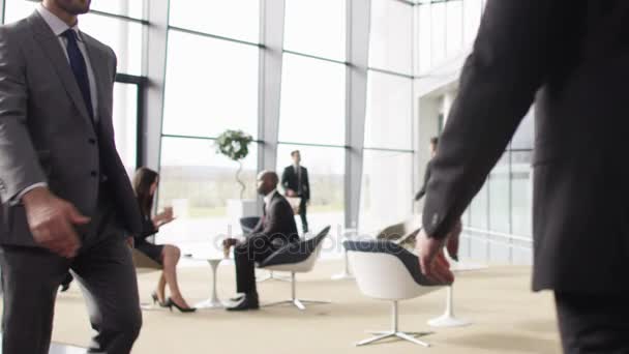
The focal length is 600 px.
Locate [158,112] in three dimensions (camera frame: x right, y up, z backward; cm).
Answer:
(-219, 91, -848)

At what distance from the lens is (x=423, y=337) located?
4625 millimetres

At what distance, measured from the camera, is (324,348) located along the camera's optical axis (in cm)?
429

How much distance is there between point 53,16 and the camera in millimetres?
1817

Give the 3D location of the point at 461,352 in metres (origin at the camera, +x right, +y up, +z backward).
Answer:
(1.03, -1.22, -4.21)

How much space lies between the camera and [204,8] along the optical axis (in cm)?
899

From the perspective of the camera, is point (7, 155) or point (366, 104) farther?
point (366, 104)

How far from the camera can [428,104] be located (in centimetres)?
1388

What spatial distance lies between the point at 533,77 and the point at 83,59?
4.62 feet

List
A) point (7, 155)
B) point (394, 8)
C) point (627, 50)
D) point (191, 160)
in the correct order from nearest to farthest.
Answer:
point (627, 50)
point (7, 155)
point (191, 160)
point (394, 8)

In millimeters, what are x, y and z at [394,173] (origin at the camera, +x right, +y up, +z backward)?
(1799, 81, -13539)

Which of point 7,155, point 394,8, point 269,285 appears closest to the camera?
point 7,155

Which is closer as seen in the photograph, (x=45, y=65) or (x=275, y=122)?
(x=45, y=65)

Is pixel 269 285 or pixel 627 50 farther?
pixel 269 285

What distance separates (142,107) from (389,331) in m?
5.43

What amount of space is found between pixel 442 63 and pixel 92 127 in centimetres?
1175

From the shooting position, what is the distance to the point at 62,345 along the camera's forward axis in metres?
4.24

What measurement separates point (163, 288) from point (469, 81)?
5.28 meters

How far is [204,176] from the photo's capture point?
926 cm

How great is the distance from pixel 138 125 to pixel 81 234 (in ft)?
23.9

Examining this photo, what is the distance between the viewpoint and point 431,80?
1302cm

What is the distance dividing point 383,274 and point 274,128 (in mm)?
5733

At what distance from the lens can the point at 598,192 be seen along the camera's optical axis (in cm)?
93
